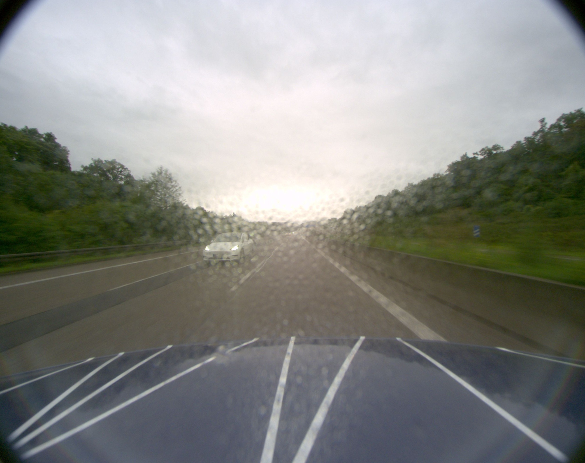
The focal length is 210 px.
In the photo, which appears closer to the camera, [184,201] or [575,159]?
[184,201]

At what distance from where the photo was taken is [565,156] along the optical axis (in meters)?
31.6

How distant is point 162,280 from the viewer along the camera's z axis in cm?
755

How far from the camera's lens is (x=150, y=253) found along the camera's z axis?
1722cm

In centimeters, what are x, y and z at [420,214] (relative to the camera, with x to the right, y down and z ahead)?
(3867, -581, 6247)

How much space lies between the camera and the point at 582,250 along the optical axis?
17507 millimetres

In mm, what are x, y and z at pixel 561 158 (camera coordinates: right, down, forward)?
(42341, -11806, 32475)

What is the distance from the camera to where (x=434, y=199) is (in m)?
63.5

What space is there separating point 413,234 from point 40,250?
52.1 meters

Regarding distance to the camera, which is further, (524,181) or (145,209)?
(524,181)

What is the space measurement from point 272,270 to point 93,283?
6495 millimetres

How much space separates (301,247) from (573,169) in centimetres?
3935

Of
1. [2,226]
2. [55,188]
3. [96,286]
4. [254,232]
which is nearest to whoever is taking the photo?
[96,286]

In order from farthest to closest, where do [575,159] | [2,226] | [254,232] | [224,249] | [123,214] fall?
[254,232]
[575,159]
[123,214]
[2,226]
[224,249]

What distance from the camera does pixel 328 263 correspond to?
10387 mm

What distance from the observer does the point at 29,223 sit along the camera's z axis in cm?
1252

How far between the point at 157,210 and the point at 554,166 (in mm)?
57564

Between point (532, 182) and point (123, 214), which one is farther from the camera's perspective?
point (532, 182)

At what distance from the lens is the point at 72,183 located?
32.9 m

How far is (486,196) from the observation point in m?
39.0

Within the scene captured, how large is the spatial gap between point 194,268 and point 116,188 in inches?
1709

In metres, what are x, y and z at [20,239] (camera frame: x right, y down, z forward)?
(-16.11, 0.33, 12.11)

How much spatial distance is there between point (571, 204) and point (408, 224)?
2772 centimetres
